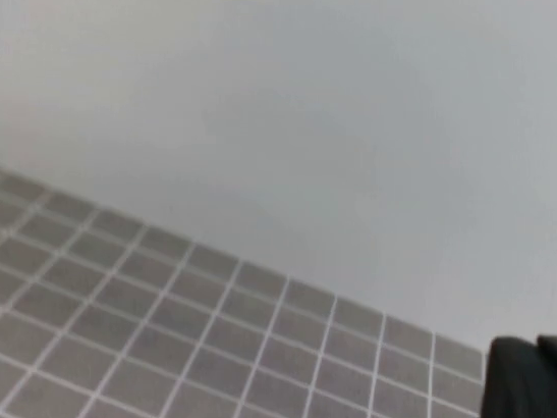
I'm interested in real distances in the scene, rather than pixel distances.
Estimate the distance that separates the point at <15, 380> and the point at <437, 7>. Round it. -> 39 centimetres.
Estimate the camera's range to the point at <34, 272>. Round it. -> 53 centimetres.
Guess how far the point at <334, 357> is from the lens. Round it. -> 53 centimetres.
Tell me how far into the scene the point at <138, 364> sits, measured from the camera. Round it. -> 47 centimetres.
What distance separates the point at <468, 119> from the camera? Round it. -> 47 centimetres.
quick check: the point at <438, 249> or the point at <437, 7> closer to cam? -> The point at <437, 7>.
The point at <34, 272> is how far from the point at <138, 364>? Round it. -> 13 centimetres.
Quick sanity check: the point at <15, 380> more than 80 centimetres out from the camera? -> No.
